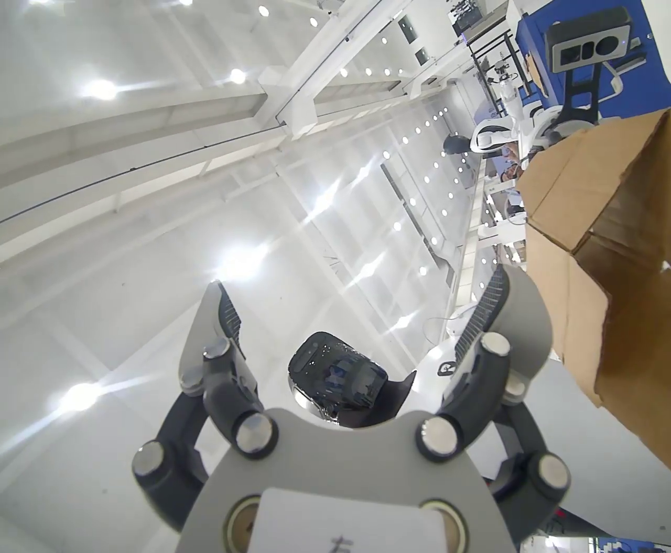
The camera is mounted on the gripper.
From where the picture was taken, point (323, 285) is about 447 cm away.
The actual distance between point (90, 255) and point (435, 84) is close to 860 cm.
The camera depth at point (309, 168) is 501 cm.
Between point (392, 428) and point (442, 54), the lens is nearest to point (392, 428).
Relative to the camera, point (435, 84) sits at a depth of 691 cm.
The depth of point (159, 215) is 345 cm.
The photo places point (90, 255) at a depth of 291 cm.
